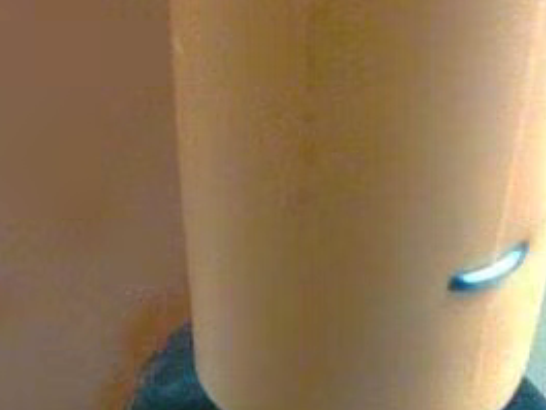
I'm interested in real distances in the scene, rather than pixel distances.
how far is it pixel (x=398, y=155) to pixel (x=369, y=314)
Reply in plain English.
Straight-line distance, pixel (x=398, y=155) to pixel (x=369, y=314): 1.0 centimetres.
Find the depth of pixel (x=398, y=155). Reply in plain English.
Pixel (x=398, y=155) is at a depth of 5.5 centimetres.
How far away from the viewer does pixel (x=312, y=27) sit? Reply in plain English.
The camera sees pixel (x=312, y=27) at a depth of 5.4 centimetres.
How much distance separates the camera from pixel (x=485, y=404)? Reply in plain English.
The camera's distance to pixel (x=485, y=404) comes out to 5.9 centimetres.
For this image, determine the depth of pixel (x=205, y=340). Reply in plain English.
The camera sees pixel (x=205, y=340) at a depth of 5.9 centimetres.
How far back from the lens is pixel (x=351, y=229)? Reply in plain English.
The distance from the camera to pixel (x=351, y=229) is 5.5 centimetres.
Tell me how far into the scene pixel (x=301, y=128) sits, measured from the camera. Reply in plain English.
The camera sees pixel (x=301, y=128) at a depth of 5.6 centimetres.
